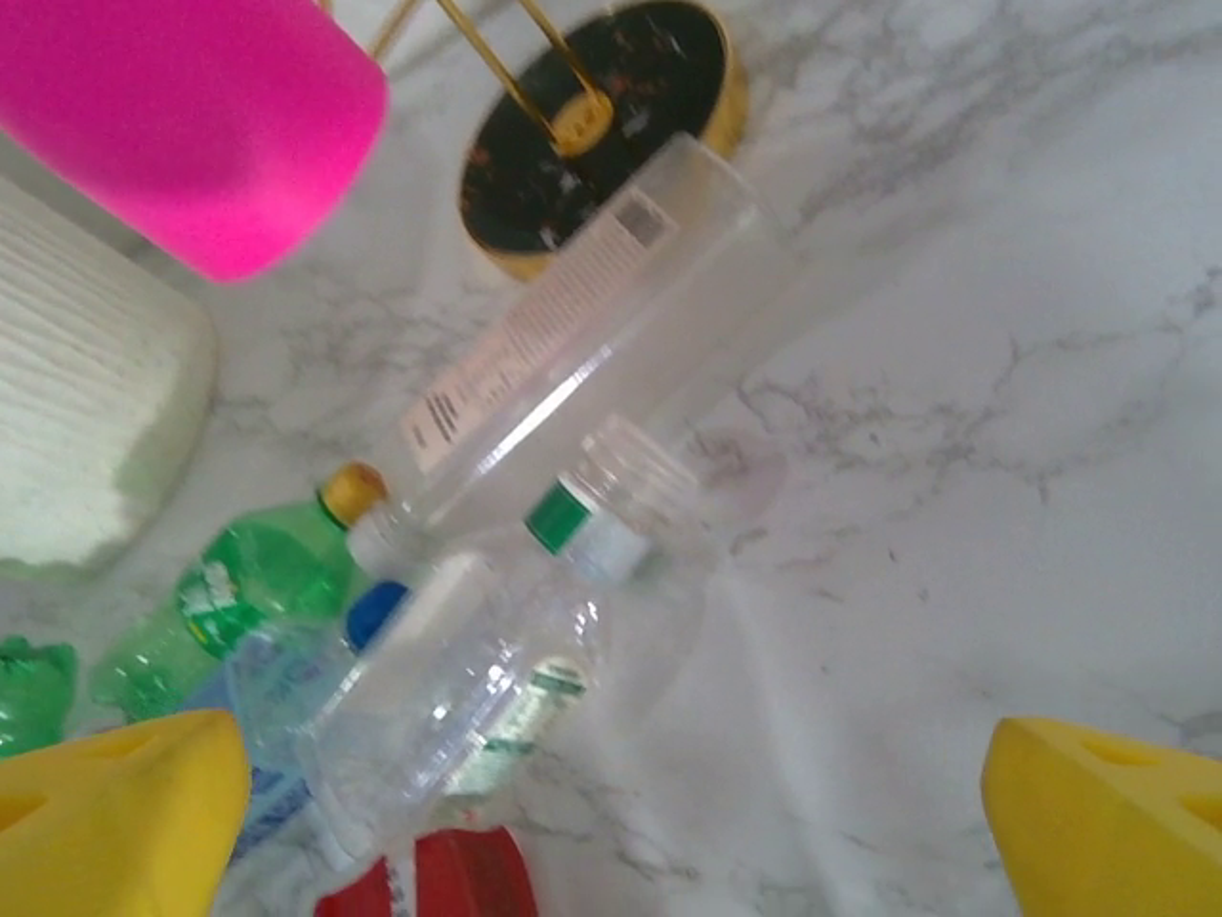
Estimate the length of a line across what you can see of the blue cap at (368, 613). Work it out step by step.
Actual size ≈ 2.7 cm
Endpoints: (347, 640), (394, 582)
Apparent size = √((394 − 347)² + (640 − 582)²) = 75 px
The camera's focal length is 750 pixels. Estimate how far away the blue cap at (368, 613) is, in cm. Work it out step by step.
Distance from the camera = focal length × actual size ÷ apparent size = 750 × 2.7 ÷ 75 = 27.0 cm
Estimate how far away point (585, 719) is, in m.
0.266
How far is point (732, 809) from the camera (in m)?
0.229
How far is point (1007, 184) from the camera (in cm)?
25.7
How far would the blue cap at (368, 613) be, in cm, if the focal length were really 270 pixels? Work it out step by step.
Distance from the camera = focal length × actual size ÷ apparent size = 270 × 2.7 ÷ 75 = 9.7 cm
